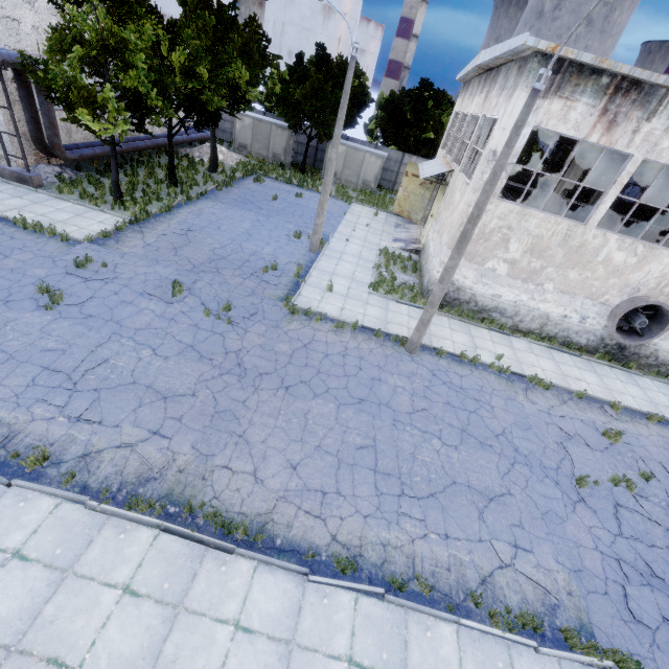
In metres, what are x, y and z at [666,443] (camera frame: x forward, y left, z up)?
(12.35, -12.26, -4.03)

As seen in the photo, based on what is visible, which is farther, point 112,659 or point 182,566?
point 182,566

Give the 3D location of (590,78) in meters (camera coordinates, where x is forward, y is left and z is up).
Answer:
(11.10, -8.48, 8.48)

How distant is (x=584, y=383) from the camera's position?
14.3m

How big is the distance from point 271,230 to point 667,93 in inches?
670

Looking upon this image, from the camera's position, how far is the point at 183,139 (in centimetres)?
2734

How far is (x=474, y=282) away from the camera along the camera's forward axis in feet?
51.4

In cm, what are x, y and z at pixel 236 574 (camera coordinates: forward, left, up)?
(624, 182, -447)

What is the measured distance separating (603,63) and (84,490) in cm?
1826

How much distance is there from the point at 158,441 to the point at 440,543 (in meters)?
6.93

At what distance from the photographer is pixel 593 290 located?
14.9 m

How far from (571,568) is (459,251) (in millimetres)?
8684

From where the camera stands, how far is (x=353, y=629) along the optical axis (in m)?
6.00

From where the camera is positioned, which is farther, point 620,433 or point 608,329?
point 608,329

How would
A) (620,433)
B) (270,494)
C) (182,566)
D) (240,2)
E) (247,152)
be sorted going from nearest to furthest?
(182,566), (270,494), (620,433), (247,152), (240,2)

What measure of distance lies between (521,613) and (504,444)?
15.3ft

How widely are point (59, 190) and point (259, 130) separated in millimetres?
19815

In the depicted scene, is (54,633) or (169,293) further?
(169,293)

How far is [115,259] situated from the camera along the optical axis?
44.1 ft

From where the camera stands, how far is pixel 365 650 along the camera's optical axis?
5.81 meters

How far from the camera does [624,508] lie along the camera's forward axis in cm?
955

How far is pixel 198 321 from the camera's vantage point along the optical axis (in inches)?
458

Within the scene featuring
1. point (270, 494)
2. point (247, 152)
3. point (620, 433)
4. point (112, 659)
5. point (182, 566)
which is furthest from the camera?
point (247, 152)
